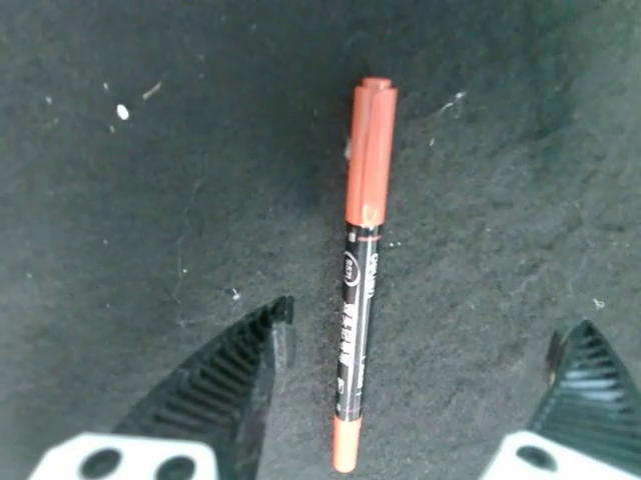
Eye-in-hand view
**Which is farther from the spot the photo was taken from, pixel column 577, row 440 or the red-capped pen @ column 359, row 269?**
red-capped pen @ column 359, row 269

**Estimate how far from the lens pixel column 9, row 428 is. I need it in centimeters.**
17.1

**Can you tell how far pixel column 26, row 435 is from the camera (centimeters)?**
17.3

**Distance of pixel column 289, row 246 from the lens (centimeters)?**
15.2

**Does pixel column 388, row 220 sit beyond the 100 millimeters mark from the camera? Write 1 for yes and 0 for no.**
1

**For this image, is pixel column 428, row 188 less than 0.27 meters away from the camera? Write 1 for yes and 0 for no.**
1

